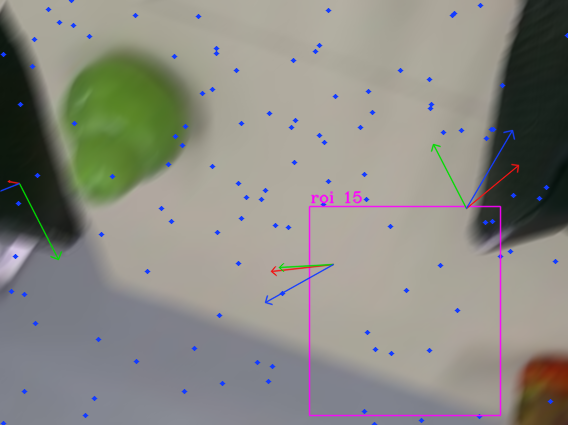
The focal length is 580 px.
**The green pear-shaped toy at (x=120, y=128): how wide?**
around 6.9 cm

